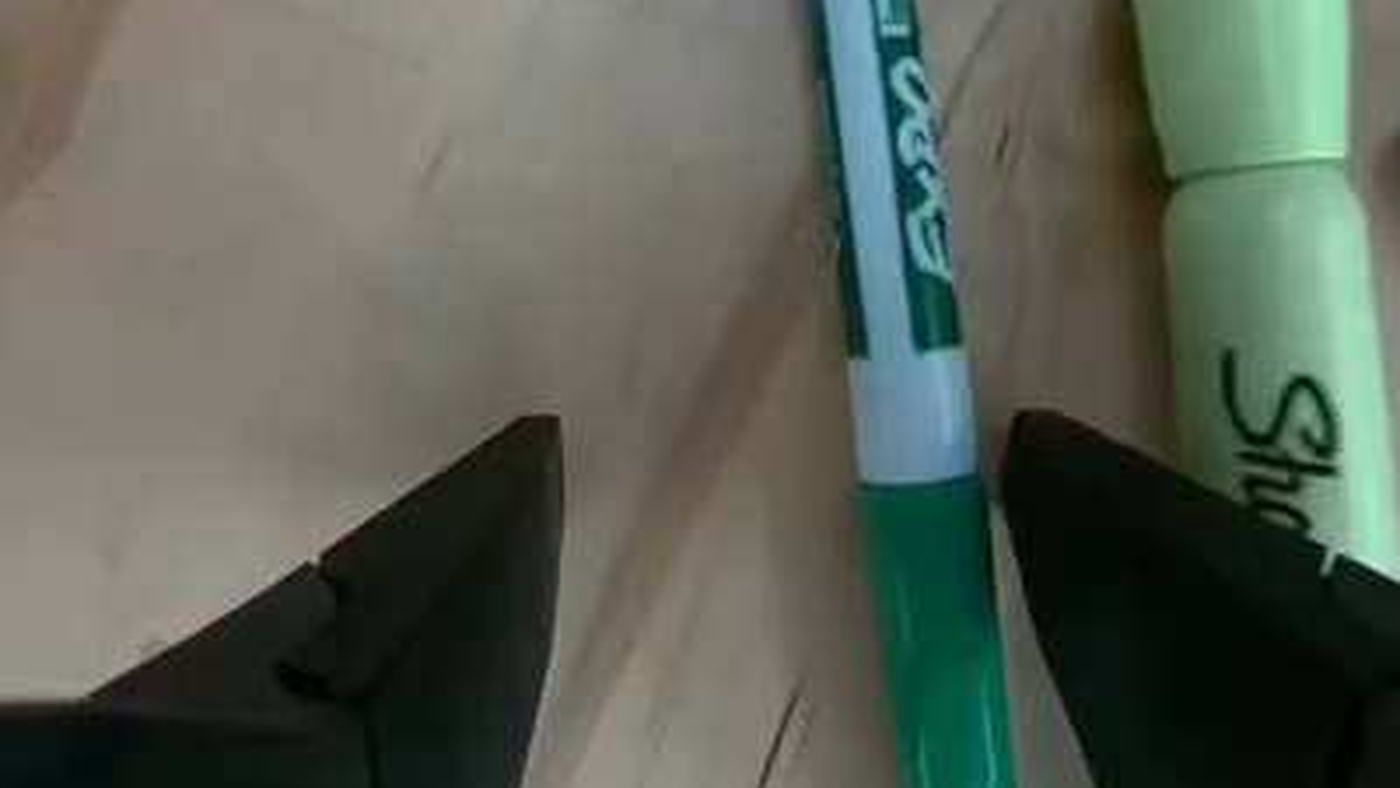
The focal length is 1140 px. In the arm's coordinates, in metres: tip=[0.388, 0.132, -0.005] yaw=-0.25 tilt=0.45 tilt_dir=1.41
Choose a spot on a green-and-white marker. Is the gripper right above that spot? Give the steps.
Green-and-white marker: pixel (883, 334)
Going straight down, the gripper lands at: (804, 458)
Offset right in the picture ≈ 0.006 m
Offset up in the picture ≈ 0.011 m
Picture right, in the arm's axes = (cos(yaw), sin(yaw)) = (cos(-0.25), sin(-0.25)) = (0.969, -0.247)
Picture up, in the arm's axes = (-sin(yaw), cos(yaw)) = (0.247, 0.969)
Move = offset right · picture right + offset up · picture up = 0.006 · (0.969, -0.247) + 0.011 · (0.247, 0.969) = (0.009, 0.009) m
Goal = tip + move = (0.388, 0.132) + (0.009, 0.009) = (0.397, 0.141) m
Distance to move = √(0.009² + 0.009²) = 0.013 m
Lined up (within 0.02 m)? 0.013 < 0.02, so yes
